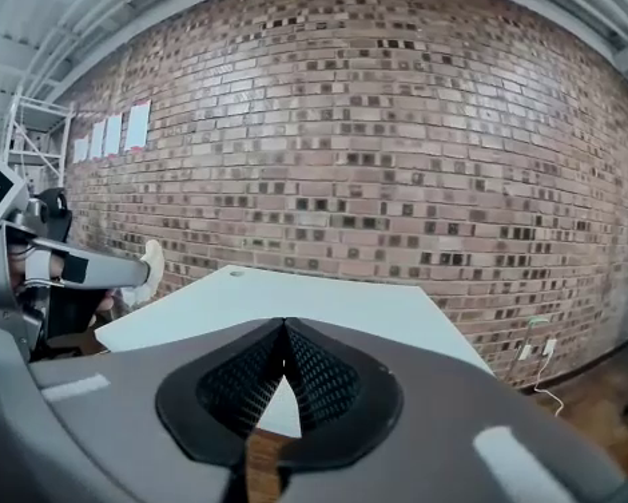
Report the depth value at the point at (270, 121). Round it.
0.71 m.
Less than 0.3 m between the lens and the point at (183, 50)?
No.
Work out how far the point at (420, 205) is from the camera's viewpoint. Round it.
0.72 m.
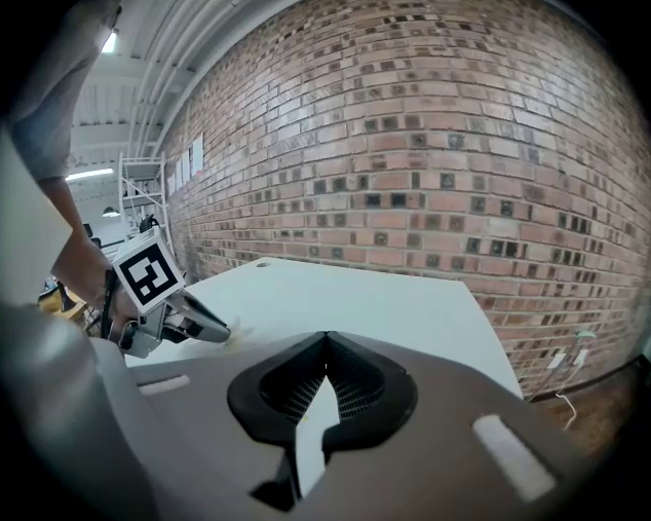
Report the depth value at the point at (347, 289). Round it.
0.40 m.
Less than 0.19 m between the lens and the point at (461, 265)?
No.
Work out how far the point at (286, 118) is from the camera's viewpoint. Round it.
0.48 m.
